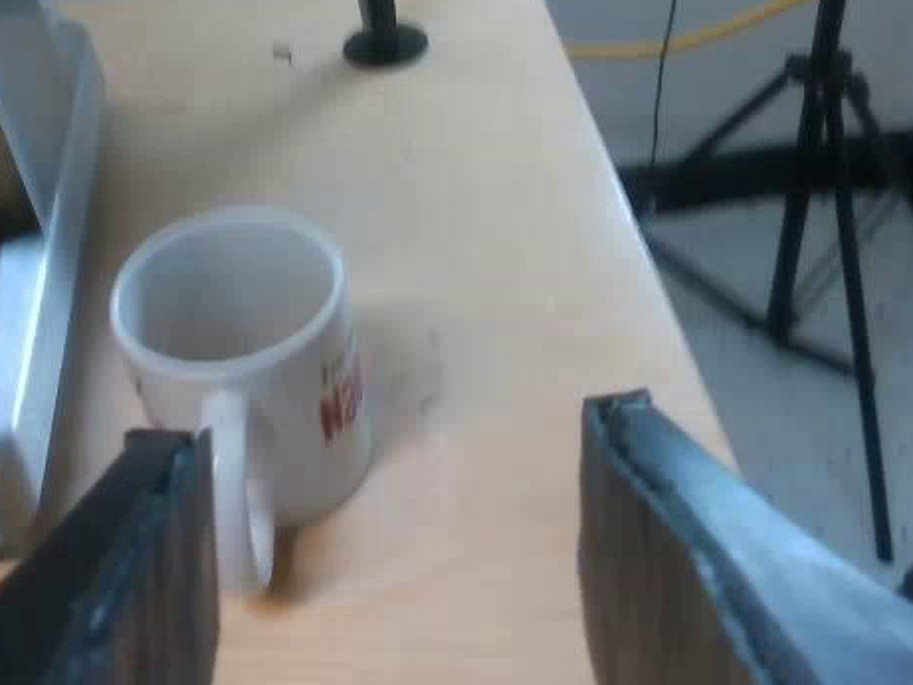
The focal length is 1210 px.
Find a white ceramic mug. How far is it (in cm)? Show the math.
Position in the image: (230, 323)
Edges: (197, 218), (317, 516)
Span in pixels = sqrt((317 - 197)^2 + (516 - 218)^2) = 321 px
True span ≈ 12.0 cm
Distance from the camera = focal length * true span / span in pixels = 1210 * 12.0 / 321 = 45.2 cm
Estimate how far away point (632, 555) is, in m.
0.10
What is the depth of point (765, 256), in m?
1.58
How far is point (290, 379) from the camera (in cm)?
40.4
